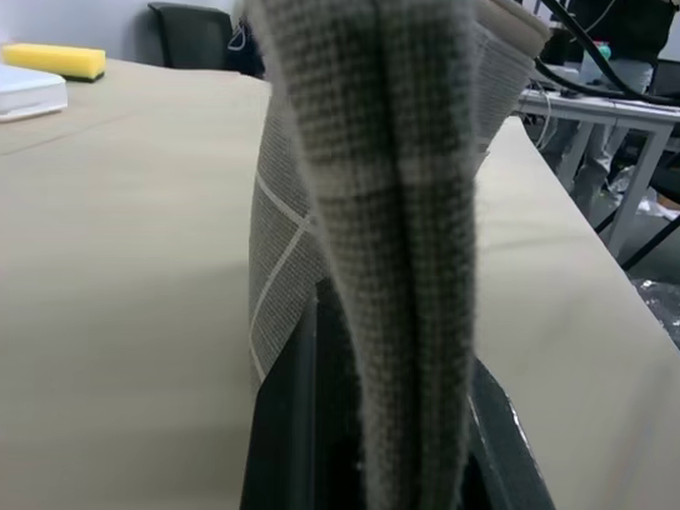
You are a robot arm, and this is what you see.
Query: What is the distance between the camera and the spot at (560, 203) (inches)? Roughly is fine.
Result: 16 in.
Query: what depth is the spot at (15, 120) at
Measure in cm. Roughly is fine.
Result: 41 cm.
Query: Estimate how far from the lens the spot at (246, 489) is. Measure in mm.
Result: 61 mm.
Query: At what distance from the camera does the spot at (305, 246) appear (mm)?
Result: 99 mm.
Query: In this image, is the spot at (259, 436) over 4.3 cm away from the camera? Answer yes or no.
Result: Yes.
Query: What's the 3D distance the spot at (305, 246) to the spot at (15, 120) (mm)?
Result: 431 mm.
